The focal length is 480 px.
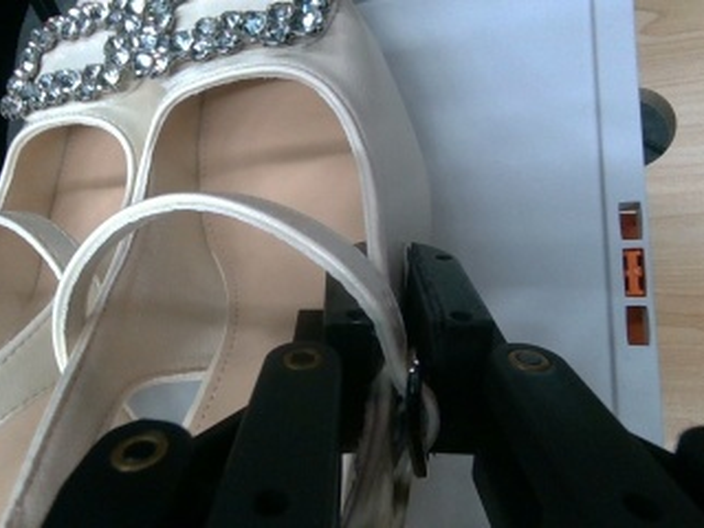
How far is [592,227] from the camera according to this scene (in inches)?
5.08

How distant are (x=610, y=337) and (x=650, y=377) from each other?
1.3cm

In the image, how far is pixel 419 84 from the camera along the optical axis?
0.154m

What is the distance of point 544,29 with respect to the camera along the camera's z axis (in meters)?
0.140

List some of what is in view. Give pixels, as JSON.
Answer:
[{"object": "sandal strap", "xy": [245, 210]}]

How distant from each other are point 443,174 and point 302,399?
3.86 inches

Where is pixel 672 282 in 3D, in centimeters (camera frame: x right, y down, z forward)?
(17.5, 1.0, 26.5)

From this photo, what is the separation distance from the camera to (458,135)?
5.73 inches

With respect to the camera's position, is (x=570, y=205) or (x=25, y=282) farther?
(x=25, y=282)

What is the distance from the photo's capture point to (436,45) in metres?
0.153

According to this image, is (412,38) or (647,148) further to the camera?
(647,148)

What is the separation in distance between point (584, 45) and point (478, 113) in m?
0.033

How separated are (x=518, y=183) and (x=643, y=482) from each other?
102 mm

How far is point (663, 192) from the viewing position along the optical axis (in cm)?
27.1

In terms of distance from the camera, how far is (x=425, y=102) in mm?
153

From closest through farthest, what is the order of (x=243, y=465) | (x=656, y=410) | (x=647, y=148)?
(x=243, y=465), (x=656, y=410), (x=647, y=148)

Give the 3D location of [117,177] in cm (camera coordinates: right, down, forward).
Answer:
(-8.5, -3.2, 17.1)

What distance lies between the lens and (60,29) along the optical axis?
15.8 centimetres
